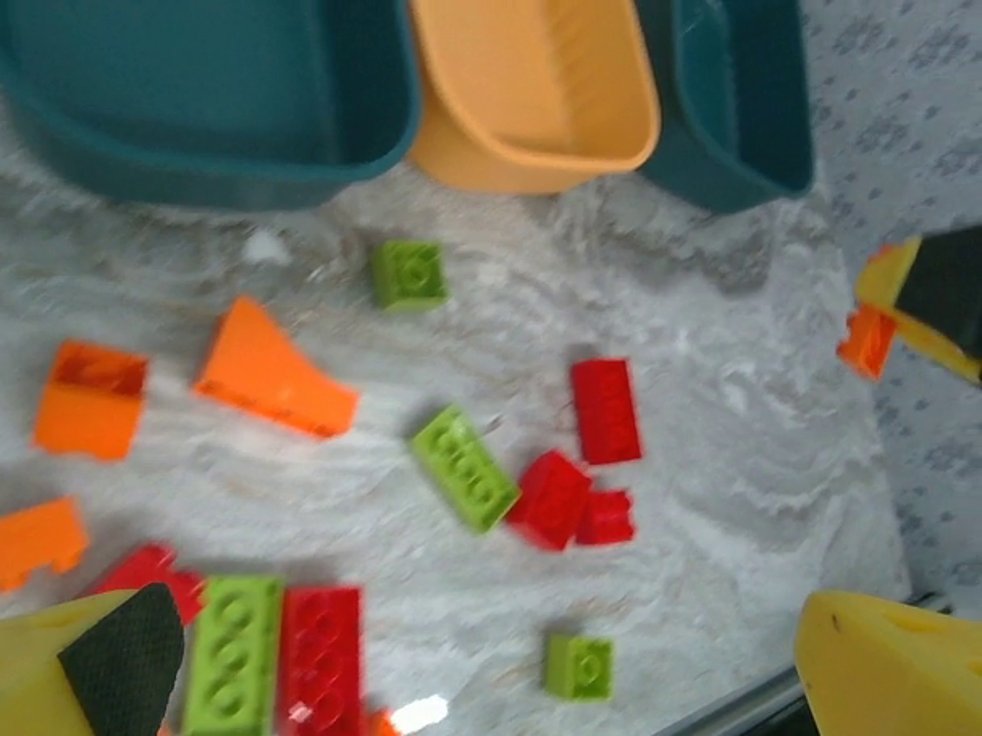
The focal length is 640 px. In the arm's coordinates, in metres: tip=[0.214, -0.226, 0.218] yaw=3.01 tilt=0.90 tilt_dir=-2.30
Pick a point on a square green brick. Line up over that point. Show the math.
Square green brick: pixel (579, 665)
Spot straight below the gripper: (207, 582)
Gap right in the image ≈ 0.193 m
Gap up in the image ≈ -0.047 m
Image right, in the arm's axes = (cos(yaw), sin(yaw)) = (cos(3.01), sin(3.01)) = (-0.991, 0.131)
Image up, in the arm's axes = (-sin(yaw), cos(yaw)) = (-0.131, -0.991)
Move = gap right · image right + gap up · image up = 0.193 · (-0.991, 0.131) + (-0.047) · (-0.131, -0.991) = (-0.185, 0.072) m
Target = tip + move = (0.214, -0.226) + (-0.185, 0.072) = (0.029, -0.154) m
Distance to move = √((-0.185)² + 0.072²) = 0.199 m
Lined up before the move (within 0.02 m)? 0.199 ≥ 0.02, so no
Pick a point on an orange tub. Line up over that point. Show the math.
Orange tub: pixel (541, 105)
Spot straight below the gripper: (207, 582)
Gap right in the image ≈ 0.182 m
Gap up in the image ≈ 0.295 m
Image right, in the arm's axes = (cos(yaw), sin(yaw)) = (cos(3.01), sin(3.01)) = (-0.991, 0.131)
Image up, in the arm's axes = (-sin(yaw), cos(yaw)) = (-0.131, -0.991)
Move = gap right · image right + gap up · image up = 0.182 · (-0.991, 0.131) + 0.295 · (-0.131, -0.991) = (-0.219, -0.269) m
Target = tip + move = (0.214, -0.226) + (-0.219, -0.269) = (-0.005, -0.495) m
Distance to move = √((-0.219)² + (-0.269)²) = 0.347 m
Lined up before the move (within 0.02 m)? 0.347 ≥ 0.02, so no
